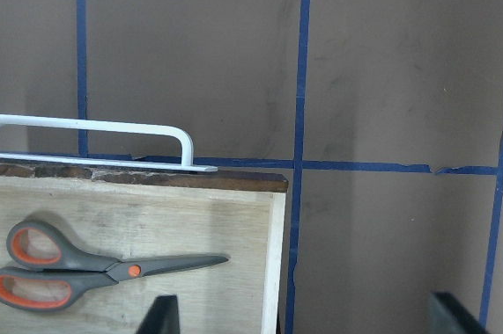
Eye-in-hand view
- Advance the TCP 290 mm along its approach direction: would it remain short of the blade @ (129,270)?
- No.
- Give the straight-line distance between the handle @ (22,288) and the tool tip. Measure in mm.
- 308 mm.
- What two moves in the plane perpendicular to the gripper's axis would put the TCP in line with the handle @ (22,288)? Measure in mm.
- 229 mm to the left / 79 mm down.
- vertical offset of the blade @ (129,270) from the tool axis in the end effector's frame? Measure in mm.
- 61 mm down.
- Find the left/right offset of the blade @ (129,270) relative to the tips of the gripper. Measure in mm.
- 133 mm to the left.
